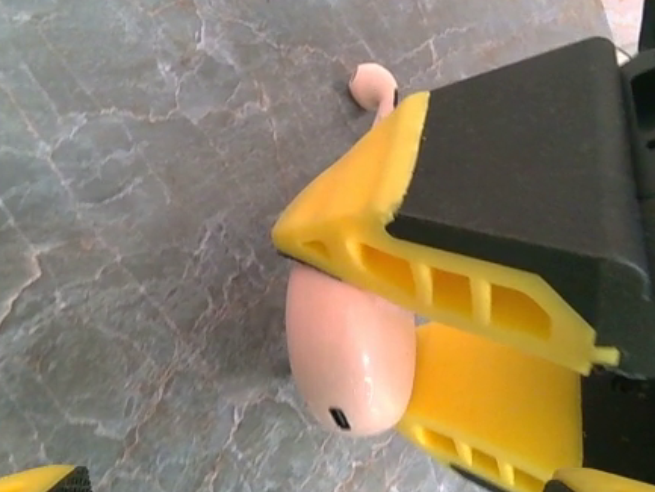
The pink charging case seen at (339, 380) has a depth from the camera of 5 inches.
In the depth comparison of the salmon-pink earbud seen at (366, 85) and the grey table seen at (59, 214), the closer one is the grey table.
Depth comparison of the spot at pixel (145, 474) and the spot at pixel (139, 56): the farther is the spot at pixel (139, 56).
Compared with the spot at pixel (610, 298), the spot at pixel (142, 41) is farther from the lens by 3 inches.
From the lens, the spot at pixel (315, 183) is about 5 inches away.
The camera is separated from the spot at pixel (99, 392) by 5 inches.
